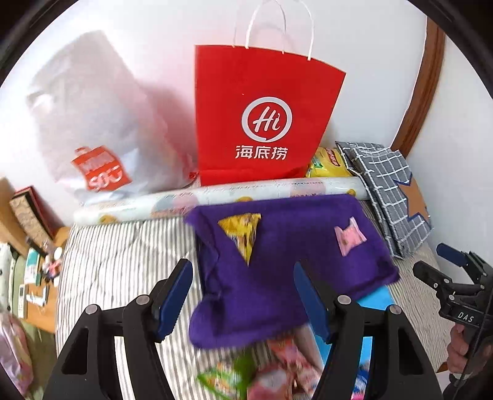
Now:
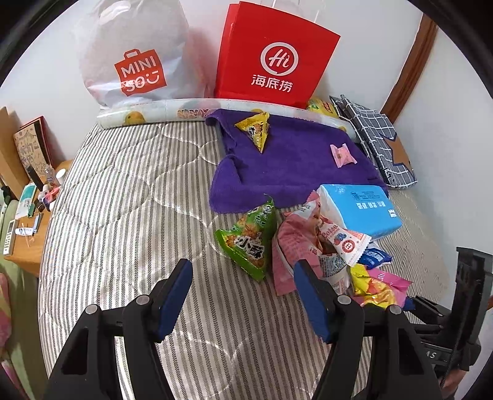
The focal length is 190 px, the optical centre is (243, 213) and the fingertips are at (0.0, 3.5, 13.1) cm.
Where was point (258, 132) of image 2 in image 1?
[242, 243]
